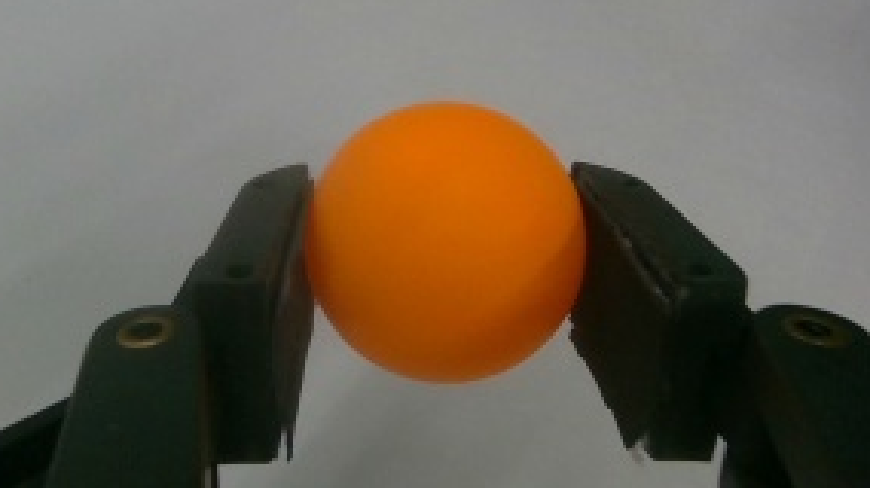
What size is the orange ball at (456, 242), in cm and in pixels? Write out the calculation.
True size ~ 3.4 cm
Edges: (306, 242), (584, 242)
Size in the image = 584 - 306 = 278 px
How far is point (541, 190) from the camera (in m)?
0.076
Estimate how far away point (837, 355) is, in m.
0.062
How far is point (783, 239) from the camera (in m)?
0.220
